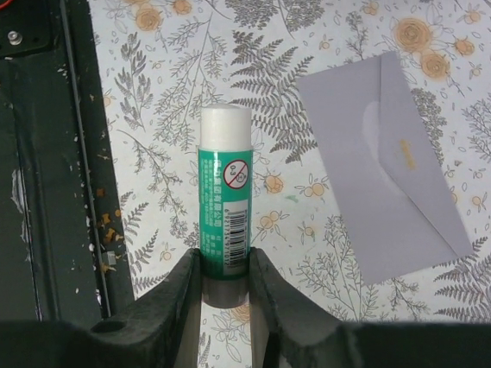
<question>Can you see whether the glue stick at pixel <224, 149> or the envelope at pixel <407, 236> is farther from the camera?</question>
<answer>the envelope</answer>
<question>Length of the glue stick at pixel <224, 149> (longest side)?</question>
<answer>About 73 mm.</answer>
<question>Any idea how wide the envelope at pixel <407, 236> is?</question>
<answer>Just about 109 mm.</answer>
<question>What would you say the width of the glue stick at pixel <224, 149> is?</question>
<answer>Approximately 18 mm.</answer>
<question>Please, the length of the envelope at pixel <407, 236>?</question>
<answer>Best guess, 218 mm.</answer>
